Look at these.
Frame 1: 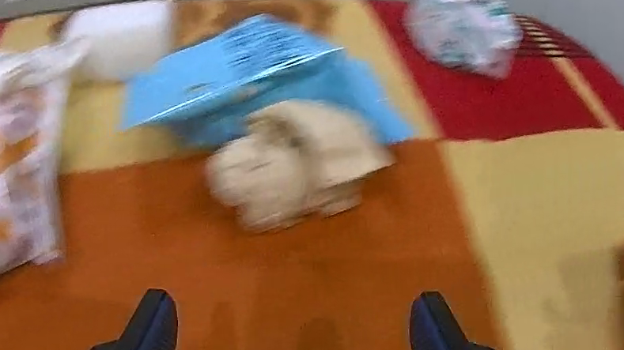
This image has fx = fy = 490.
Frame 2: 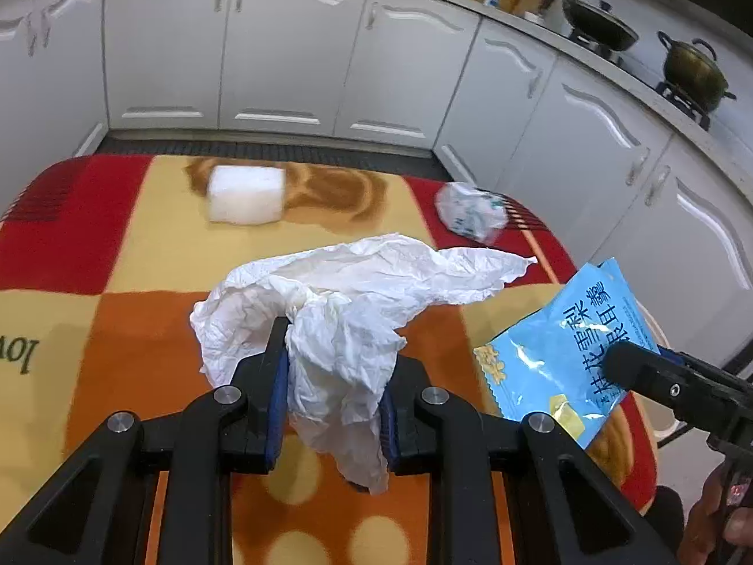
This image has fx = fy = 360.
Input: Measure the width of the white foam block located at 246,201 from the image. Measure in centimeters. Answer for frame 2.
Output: ~6.0 centimetres
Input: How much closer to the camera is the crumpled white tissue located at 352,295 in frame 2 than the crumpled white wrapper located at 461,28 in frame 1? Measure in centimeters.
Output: 15.3 centimetres
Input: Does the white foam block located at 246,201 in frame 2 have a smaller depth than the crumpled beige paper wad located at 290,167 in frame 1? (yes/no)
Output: no
